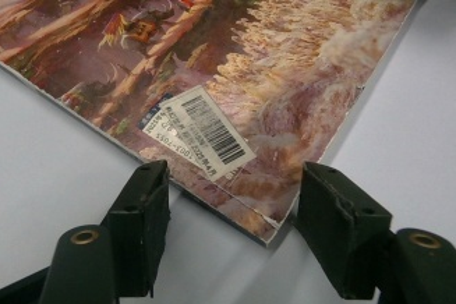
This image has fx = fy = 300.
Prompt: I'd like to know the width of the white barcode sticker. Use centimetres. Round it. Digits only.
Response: 2

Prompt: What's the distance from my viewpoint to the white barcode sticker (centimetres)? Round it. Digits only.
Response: 12

